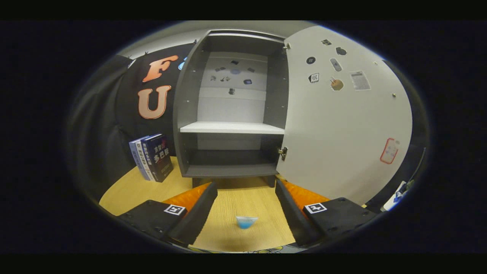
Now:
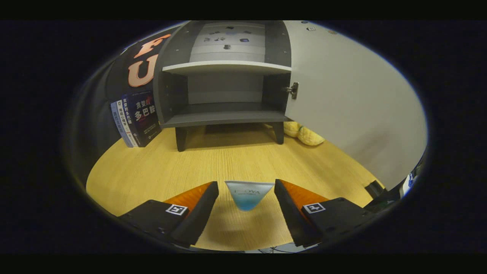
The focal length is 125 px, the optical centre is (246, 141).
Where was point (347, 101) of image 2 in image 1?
[318, 170]
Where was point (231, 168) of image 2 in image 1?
[233, 209]
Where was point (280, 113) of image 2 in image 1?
[273, 167]
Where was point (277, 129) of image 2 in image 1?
[270, 179]
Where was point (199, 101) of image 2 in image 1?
[206, 147]
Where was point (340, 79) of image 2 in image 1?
[316, 153]
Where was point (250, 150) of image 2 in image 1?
[248, 196]
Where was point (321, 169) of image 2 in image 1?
hidden
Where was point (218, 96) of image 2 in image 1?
[223, 144]
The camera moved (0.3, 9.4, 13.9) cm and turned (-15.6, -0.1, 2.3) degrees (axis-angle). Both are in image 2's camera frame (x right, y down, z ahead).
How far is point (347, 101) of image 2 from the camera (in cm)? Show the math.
In image 1: (318, 170)
Lens distortion: too large to triangulate
Estimated depth ≈ 17.6 cm
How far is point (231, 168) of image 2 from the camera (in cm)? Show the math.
In image 1: (233, 209)
Lens distortion: too large to triangulate
Estimated depth ≈ 32.7 cm
